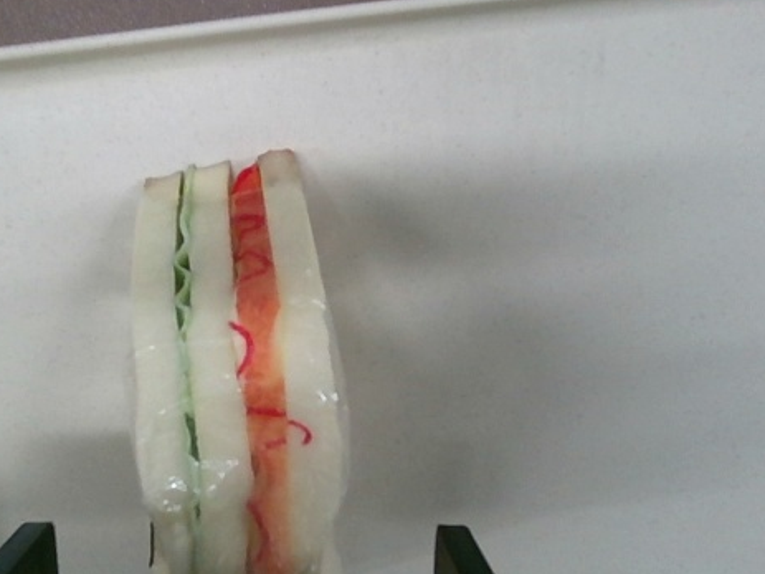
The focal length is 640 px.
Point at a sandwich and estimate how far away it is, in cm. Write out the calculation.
Pixel: (237, 420)
Endpoints: (136, 438), (347, 432)
Size in the image = √((347 − 136)² + (438 − 432)²) = 211 px
Real size ≈ 4.8 cm
Distance from the camera = focal length × real size ÷ size in the image = 640 × 4.8 ÷ 211 = 14.6 cm
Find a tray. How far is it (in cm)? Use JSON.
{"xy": [559, 253], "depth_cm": 20.7}
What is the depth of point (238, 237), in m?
0.17
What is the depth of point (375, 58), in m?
0.19
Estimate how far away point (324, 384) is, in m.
0.15
